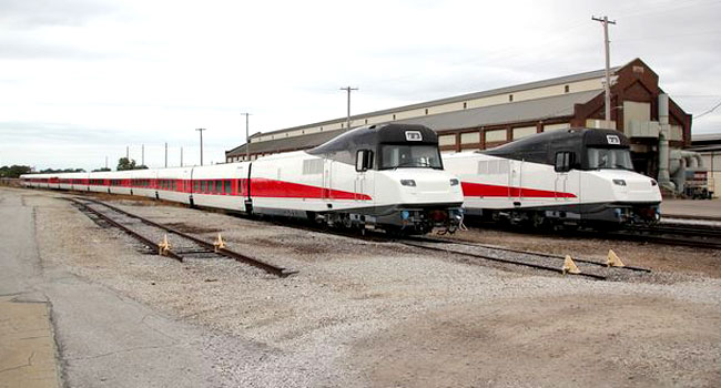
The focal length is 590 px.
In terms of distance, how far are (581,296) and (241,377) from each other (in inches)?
204

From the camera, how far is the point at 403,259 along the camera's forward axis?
1262 centimetres

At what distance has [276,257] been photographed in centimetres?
1341

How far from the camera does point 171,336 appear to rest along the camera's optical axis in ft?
22.4

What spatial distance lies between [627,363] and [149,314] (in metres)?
5.85

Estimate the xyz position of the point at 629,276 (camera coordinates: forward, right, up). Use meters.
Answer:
(10.45, 4.74, -1.46)

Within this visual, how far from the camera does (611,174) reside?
16938mm

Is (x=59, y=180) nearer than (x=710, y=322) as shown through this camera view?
No

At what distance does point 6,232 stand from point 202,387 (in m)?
18.1

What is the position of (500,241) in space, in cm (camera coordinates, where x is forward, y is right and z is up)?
(1744, 412, -139)

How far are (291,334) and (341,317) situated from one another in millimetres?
866

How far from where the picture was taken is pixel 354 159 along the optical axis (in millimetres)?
17562

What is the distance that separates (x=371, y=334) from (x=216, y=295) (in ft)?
11.5

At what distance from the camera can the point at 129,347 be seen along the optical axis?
6309 mm

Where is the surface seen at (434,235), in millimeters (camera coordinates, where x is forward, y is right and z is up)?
(18797, 2337, -1318)

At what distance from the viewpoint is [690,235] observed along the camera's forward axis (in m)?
18.4

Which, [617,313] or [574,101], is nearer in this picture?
[617,313]

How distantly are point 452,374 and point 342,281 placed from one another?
5.16m

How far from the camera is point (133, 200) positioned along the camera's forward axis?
49.3 metres

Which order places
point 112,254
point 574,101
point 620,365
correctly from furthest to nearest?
1. point 574,101
2. point 112,254
3. point 620,365

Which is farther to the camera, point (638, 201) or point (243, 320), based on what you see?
point (638, 201)

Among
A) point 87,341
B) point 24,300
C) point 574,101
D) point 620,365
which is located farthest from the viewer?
point 574,101

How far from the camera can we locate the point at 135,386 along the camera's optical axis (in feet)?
16.9
